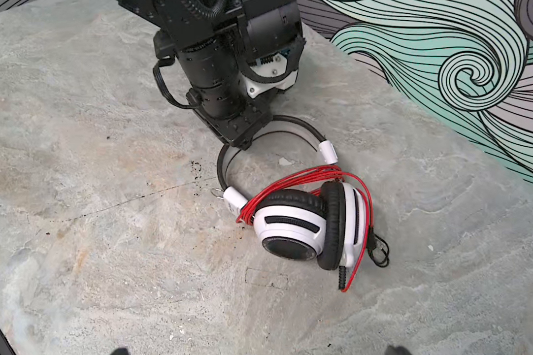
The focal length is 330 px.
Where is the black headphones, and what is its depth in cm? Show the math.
Pixel: (308, 225)
Edge pixels: (258, 236), (342, 181)
Apparent size = sqrt((342 - 258)**2 + (236 - 181)**2) = 100 px
Physical size ~ 12.3 cm
Distance from the camera = focal length * physical size / apparent size = 330 * 12.3 / 100 = 40.6 cm
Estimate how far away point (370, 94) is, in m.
0.65
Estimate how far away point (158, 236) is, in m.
0.44
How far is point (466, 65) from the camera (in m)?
0.59
